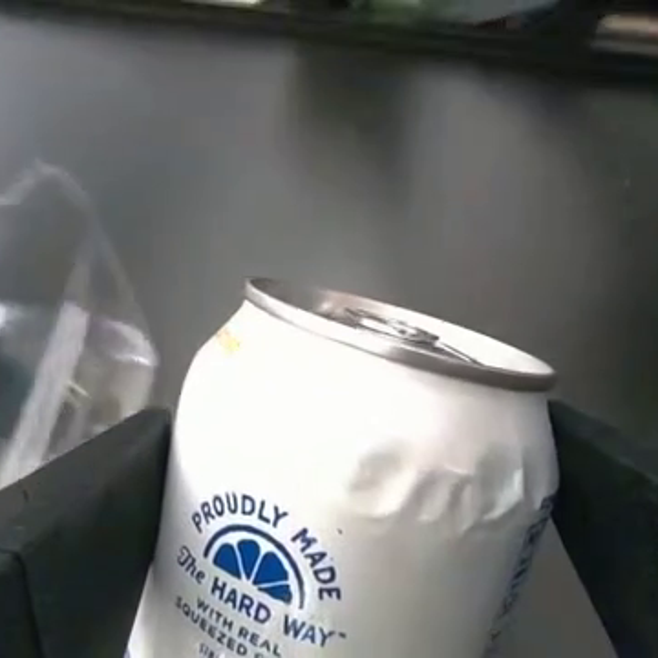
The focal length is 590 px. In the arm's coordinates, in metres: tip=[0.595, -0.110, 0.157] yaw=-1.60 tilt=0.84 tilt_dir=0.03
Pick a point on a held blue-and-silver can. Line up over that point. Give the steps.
Held blue-and-silver can: at (351, 503)
Going straight down, the gripper lands at: (357, 438)
Offset right in the picture ≈ -0.001 m
Offset up in the picture ≈ -0.018 m
Picture right, in the arm's axes = (cos(yaw), sin(yaw)) = (cos(-1.60), sin(-1.60)) = (-0.029, -1.000)
Picture up, in the arm's axes = (-sin(yaw), cos(yaw)) = (1.000, -0.029)
Move = offset right × picture right + offset up × picture up = -0.001 × (-0.029, -1.000) + (-0.018) × (1.000, -0.029) = (-0.018, 0.002) m
Target = tip + move = (0.595, -0.110) + (-0.018, 0.002) = (0.577, -0.108) m
Distance to move = √((-0.018)² + 0.002²) = 0.018 m
Lined up before moving (within 0.02 m)? 0.018 < 0.02, so yes
